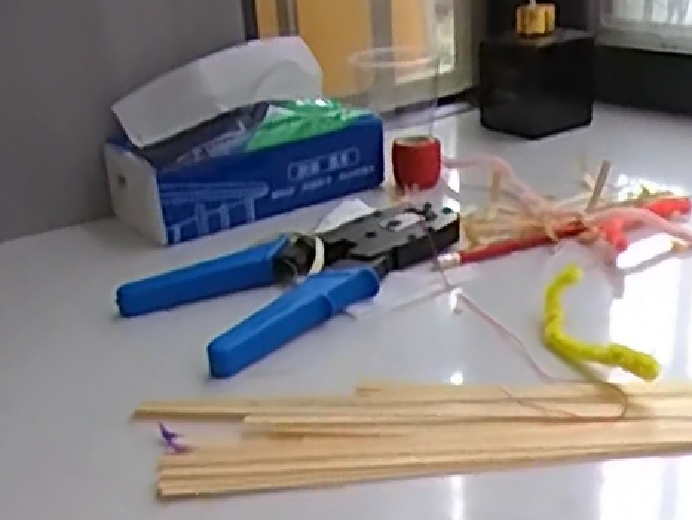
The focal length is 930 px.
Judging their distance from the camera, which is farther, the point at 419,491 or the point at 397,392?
the point at 419,491

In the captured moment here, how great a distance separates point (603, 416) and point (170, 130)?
357 millimetres

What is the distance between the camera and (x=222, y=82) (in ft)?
2.006

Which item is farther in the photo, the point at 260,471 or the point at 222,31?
the point at 222,31

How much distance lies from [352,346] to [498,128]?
1.294 ft

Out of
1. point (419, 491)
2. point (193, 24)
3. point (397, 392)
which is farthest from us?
point (419, 491)

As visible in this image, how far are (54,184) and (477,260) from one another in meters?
0.331

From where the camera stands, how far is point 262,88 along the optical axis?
2.075 ft

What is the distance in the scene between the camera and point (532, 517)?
902mm

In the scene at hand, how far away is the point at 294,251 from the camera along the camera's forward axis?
529mm

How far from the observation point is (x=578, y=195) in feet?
2.053

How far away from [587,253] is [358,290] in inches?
5.91

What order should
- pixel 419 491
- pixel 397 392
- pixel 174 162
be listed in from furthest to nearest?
1. pixel 419 491
2. pixel 174 162
3. pixel 397 392

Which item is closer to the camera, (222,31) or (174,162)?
(174,162)

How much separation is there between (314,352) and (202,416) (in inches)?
3.45

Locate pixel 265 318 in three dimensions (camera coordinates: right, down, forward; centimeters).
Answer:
(-3.9, 2.8, 44.2)

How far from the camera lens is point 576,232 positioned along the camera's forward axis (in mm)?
551

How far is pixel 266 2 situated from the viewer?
84.8 centimetres

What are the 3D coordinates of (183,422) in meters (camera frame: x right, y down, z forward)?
(-0.068, 0.068, 0.383)

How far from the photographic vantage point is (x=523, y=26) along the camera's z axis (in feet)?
2.502

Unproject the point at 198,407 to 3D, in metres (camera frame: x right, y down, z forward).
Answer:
(-0.062, 0.062, 0.386)

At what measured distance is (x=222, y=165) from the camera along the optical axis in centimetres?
59.5

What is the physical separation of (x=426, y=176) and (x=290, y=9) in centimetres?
31.9
